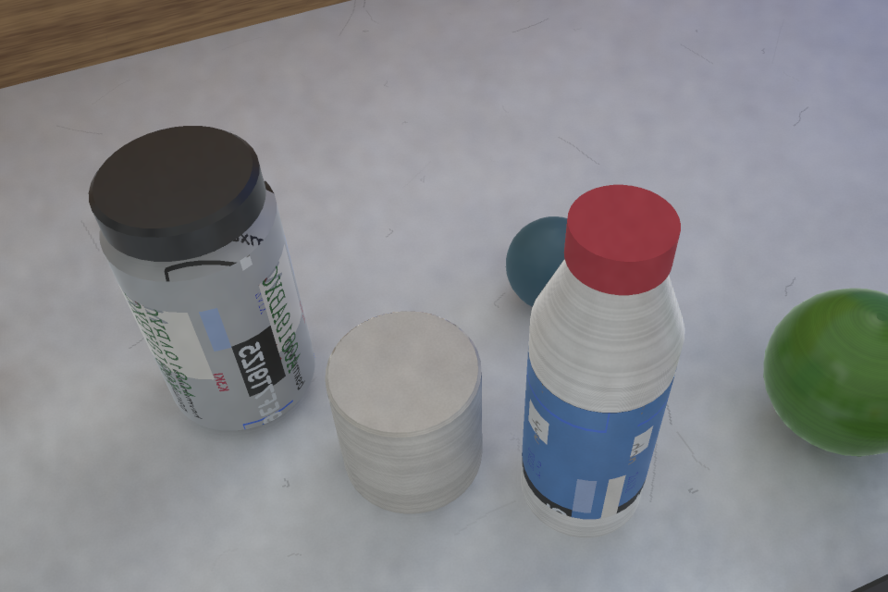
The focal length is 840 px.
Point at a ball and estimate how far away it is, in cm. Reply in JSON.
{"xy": [832, 371], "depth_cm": 29.7}
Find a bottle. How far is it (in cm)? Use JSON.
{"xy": [601, 362], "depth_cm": 24.0}
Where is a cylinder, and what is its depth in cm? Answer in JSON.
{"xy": [407, 410], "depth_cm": 28.8}
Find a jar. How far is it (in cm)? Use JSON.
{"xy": [206, 273], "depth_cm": 27.9}
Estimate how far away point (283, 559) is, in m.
0.314
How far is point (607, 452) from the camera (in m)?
0.270
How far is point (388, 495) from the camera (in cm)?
31.4
